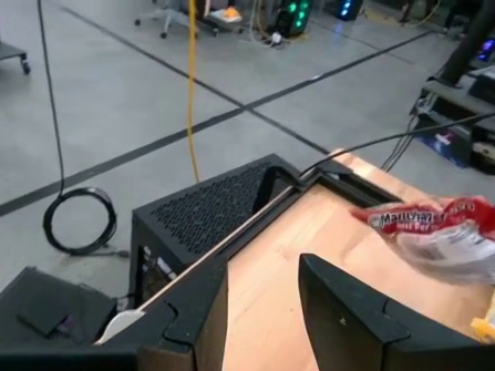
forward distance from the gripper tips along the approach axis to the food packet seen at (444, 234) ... 17.0 cm
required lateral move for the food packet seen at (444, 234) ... right
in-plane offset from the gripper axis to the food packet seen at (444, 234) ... right by 16.7 cm / down by 6.8 cm
